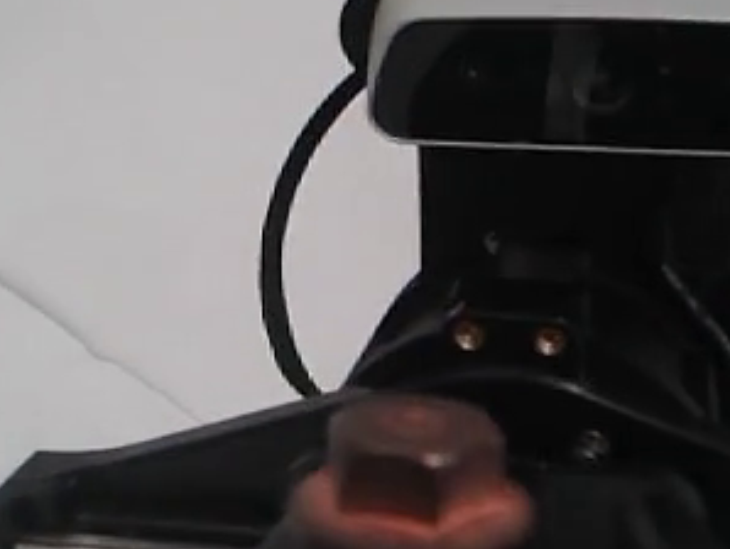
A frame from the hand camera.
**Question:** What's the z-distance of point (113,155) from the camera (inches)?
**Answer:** Roughly 27.6 in

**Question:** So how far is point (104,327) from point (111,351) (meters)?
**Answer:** Roughly 0.016 m

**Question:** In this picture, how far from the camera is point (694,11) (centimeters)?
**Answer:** Roughly 14.2 cm

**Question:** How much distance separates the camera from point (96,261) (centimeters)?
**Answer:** Roughly 72.5 cm

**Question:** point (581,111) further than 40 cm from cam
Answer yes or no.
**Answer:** No

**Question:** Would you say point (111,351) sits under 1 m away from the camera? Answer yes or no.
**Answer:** Yes

